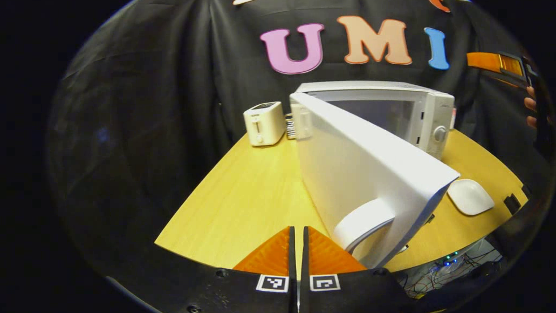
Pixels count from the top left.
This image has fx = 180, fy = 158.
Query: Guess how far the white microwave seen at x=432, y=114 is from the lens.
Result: Looks like 10.6 inches.
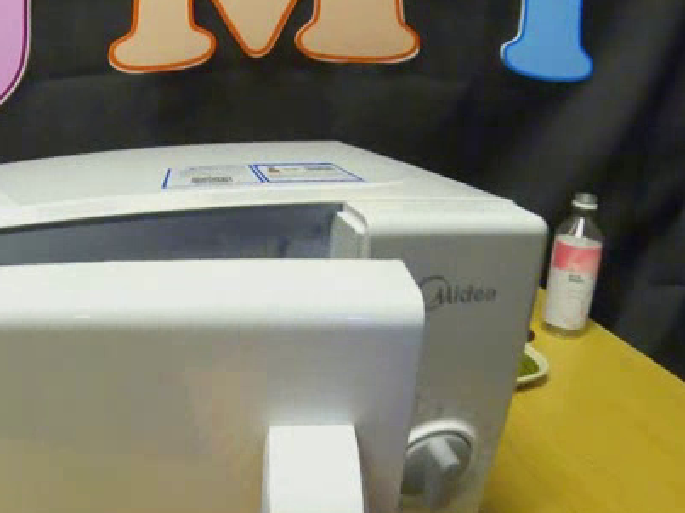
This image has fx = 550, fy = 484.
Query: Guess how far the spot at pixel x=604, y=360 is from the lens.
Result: Looks like 21.5 inches.
